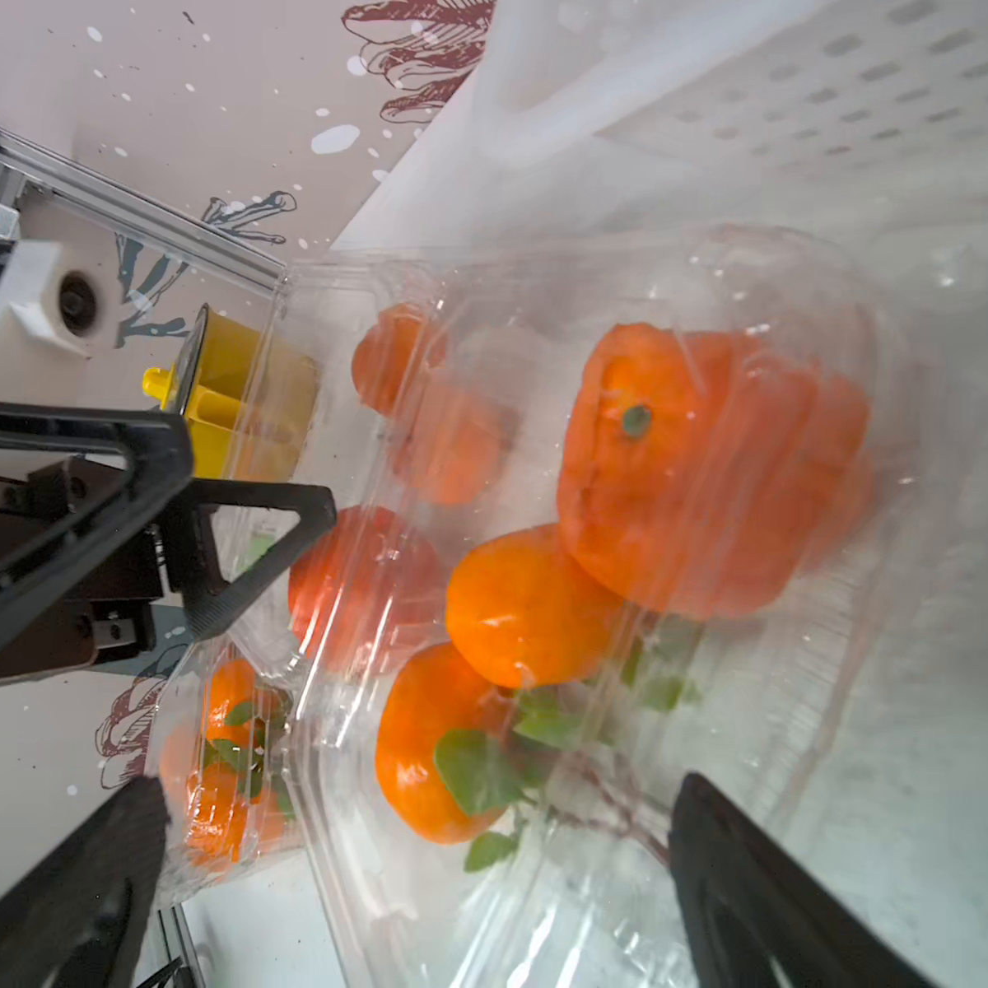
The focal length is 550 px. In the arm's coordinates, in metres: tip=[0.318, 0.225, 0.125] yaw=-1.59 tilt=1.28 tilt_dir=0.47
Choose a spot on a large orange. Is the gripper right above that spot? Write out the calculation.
Large orange: pixel (679, 430)
Spot straight below the gripper: (778, 824)
Error right in the image: about 0.031 m, after correcting for the viewing angle (in raw pixels, the point is left of the landing spot)
Error up in the image: about 0.079 m
Image right, in the arm's axes = (cos(yaw), sin(yaw)) = (cos(-1.59), sin(-1.59)) = (-0.019, -1.000)
Image up, in the arm's axes = (-sin(yaw), cos(yaw)) = (1.000, -0.019)
Move = error right * image right + error up * image up = 0.031 * (-0.019, -1.000) + 0.079 * (1.000, -0.019) = (0.078, -0.033) m
Target = tip + move = (0.318, 0.225) + (0.078, -0.033) = (0.396, 0.192) m
Distance to move = sqrt(0.078^2 + (-0.033)^2) = 0.085 m
Lined up (within 0.02 m)? 0.085 >= 0.02, so no
